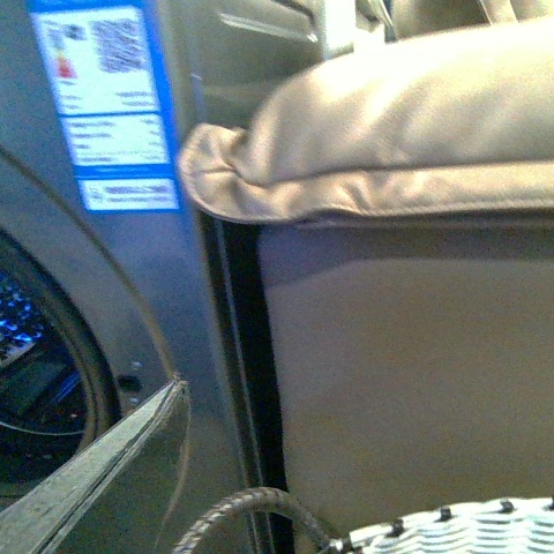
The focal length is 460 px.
Suppose someone nudged the basket handle farther from the gripper. In the camera's view, would it shift right or left? left
Fill the blank with left or right so the sentence is incorrect for the camera view: 'The gripper is not to the ___ of the basket handle.' right
Suppose the machine seen at (111, 278) moved straight down the image without any sideways drift. Would it end up in the left half of the frame? yes
Pushing the machine seen at (111, 278) from its left side in the image, would it travel toward the edge or the middle of the photo? the middle
